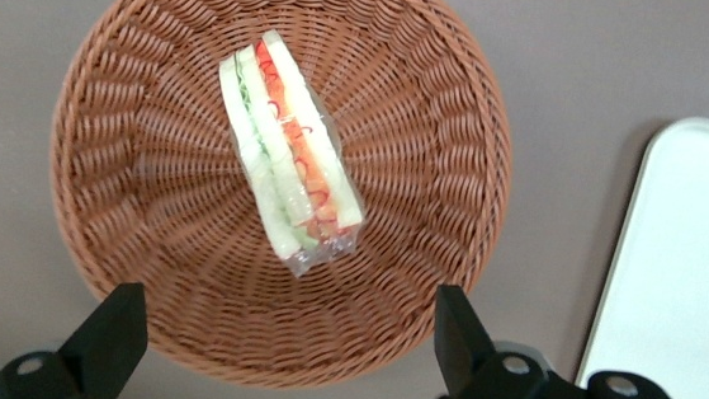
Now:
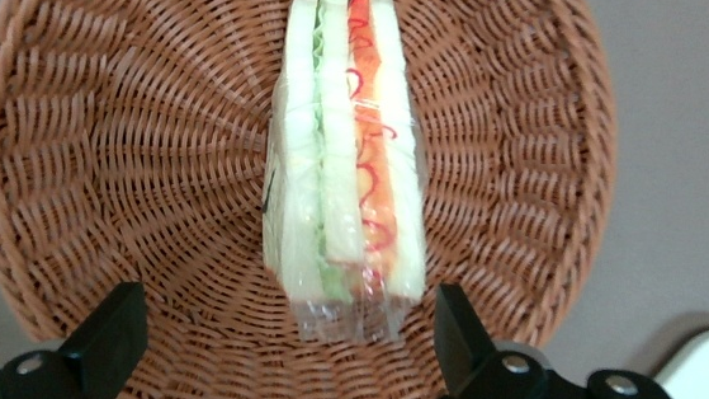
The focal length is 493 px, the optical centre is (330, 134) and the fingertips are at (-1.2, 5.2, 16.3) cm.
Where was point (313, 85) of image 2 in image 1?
[251, 124]
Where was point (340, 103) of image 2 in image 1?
[271, 128]
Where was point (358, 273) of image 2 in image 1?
[315, 225]
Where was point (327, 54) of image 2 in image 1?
[253, 98]
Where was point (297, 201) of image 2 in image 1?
[263, 201]
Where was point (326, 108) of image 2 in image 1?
[264, 135]
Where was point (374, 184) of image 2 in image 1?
[306, 169]
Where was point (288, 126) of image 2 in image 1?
[244, 157]
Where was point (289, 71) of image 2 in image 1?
[232, 119]
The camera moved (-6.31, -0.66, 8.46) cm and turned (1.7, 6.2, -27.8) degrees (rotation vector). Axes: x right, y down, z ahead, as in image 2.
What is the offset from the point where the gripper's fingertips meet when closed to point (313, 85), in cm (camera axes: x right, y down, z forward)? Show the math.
Same point in image 1: (251, 124)
Lens distortion: small
Without the rotation = (251, 124) rotated by (-1.7, -6.2, 27.8) degrees = (208, 89)
Parallax in x = 208 - 313 = -105 px
Pixels from centre = 208 - 330 = -122 px
Depth = (focal length * move right - pixels from centre * move ahead) / parallax = (493 * (-6.31) - (-122) * 8.46) / (-105) = (-3110.83 - (-1032.12)) / (-105) = -2078.71 / (-105) = 19.8 cm
Right of the camera = (x - centre x) * depth / focal length = (313 - 330) * 19.8 / 493 = -0.7 cm
Down from the camera = (y - centre y) * depth / focal length = (85 - 134) * 19.8 / 493 = -2.0 cm
From the fingertips = (right, down, depth) - fingertips = (-0.7, -2.0, 19.8) - (-1.2, 5.2, 16.3) = (0.5, -7.2, 3.5) cm
Would closing now pinch that exact spot? no
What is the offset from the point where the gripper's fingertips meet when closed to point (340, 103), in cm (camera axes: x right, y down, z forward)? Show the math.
Same point in image 1: (271, 128)
Lens distortion: small
Without the rotation = (271, 128) rotated by (-1.7, -6.2, 27.8) degrees = (224, 102)
Parallax in x = 224 - 340 = -116 px
Pixels from centre = 224 - 330 = -106 px
Depth = (focal length * move right - pixels from centre * move ahead) / parallax = (493 * (-6.31) - (-106) * 8.46) / (-116) = (-3110.83 - (-896.76)) / (-116) = -2214.07 / (-116) = 19.1 cm
Right of the camera = (x - centre x) * depth / focal length = (340 - 330) * 19.1 / 493 = 0.4 cm
Down from the camera = (y - centre y) * depth / focal length = (103 - 134) * 19.1 / 493 = -1.2 cm
From the fingertips = (right, down, depth) - fingertips = (0.4, -1.2, 19.1) - (-1.2, 5.2, 16.3) = (1.6, -6.4, 2.8) cm
Would closing now pinch that exact spot? no
